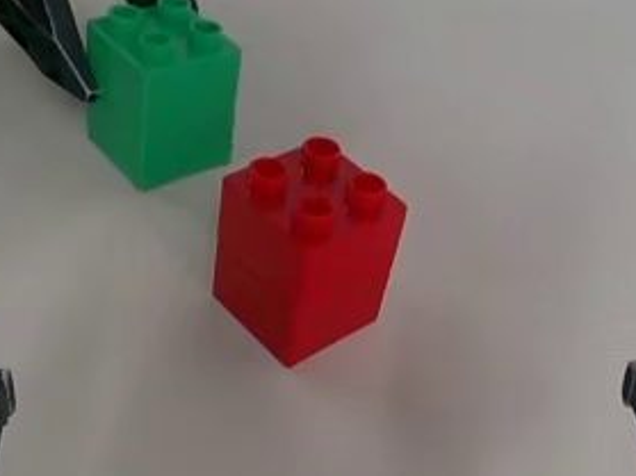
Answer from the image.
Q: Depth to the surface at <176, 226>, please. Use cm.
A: That's 25.3 cm.
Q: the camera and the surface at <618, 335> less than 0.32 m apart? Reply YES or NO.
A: YES
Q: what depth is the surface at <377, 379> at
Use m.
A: Estimated at 0.219 m.
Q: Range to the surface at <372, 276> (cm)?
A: It's roughly 21.9 cm from the lens.
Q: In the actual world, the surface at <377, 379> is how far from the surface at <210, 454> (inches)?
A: Around 1.8 in, point to point.
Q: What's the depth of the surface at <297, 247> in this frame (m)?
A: About 0.201 m from the camera.
